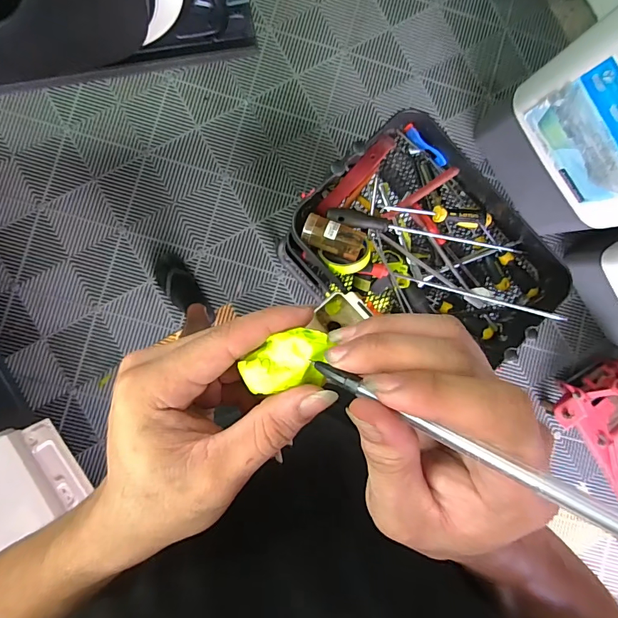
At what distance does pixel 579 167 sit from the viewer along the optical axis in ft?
3.413

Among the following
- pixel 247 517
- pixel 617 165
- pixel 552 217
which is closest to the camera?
pixel 247 517

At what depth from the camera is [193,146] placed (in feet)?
4.377

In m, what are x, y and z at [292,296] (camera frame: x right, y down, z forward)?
(-0.059, -0.057, 1.393)

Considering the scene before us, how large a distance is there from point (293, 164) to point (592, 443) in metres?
1.412

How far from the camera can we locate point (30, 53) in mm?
745

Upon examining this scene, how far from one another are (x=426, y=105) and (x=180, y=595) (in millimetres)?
1544

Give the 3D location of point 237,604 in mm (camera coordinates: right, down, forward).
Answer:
(-37, 145, 223)

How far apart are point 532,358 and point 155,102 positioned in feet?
5.312

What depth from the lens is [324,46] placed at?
133.3 cm

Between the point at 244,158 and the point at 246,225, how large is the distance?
0.783 feet

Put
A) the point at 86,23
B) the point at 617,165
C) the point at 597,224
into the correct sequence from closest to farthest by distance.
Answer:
the point at 86,23
the point at 617,165
the point at 597,224

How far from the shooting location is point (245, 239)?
1.384m

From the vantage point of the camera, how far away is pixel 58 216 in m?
1.327

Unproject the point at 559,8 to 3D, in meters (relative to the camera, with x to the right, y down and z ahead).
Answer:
(0.943, -1.141, 1.395)

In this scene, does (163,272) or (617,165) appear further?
(163,272)

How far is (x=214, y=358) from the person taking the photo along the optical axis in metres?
0.189

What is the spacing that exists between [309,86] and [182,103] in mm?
449

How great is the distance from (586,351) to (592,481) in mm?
480

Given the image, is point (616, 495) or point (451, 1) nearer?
point (451, 1)

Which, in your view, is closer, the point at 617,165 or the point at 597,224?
the point at 617,165

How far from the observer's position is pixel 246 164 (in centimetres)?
136.1

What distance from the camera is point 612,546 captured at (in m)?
1.570
